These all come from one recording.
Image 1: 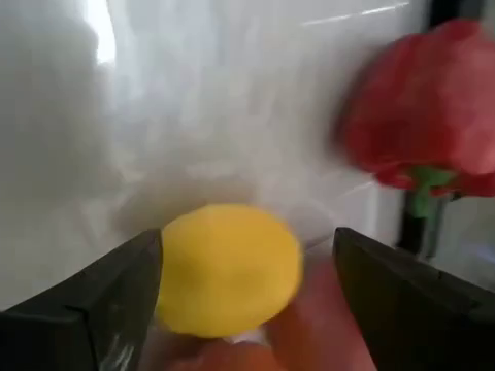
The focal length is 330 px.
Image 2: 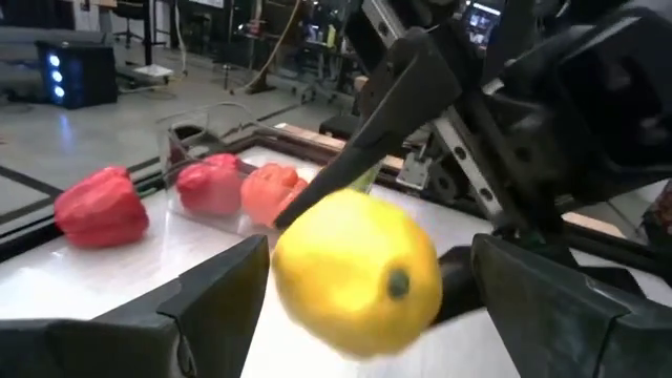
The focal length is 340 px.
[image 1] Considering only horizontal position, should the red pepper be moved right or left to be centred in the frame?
Left.

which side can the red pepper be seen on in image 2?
Left.

